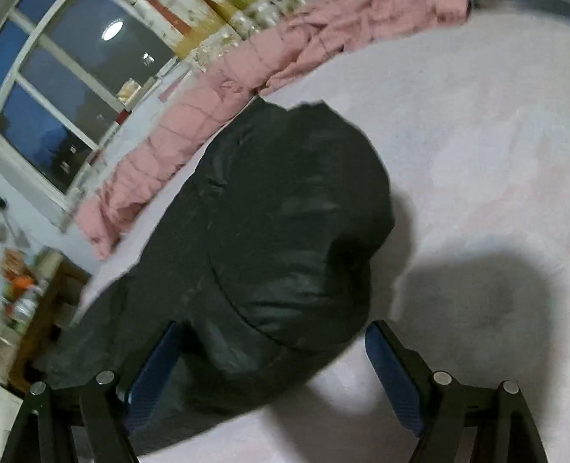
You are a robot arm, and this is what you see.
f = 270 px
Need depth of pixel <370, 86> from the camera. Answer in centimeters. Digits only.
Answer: 33.3
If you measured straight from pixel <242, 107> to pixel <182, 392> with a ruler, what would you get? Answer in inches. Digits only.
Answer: 38.2
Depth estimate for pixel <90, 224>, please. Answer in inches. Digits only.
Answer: 34.0
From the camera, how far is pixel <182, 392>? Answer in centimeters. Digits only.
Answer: 10.4
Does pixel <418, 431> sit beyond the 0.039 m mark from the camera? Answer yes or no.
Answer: Yes
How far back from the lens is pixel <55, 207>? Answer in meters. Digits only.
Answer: 1.263
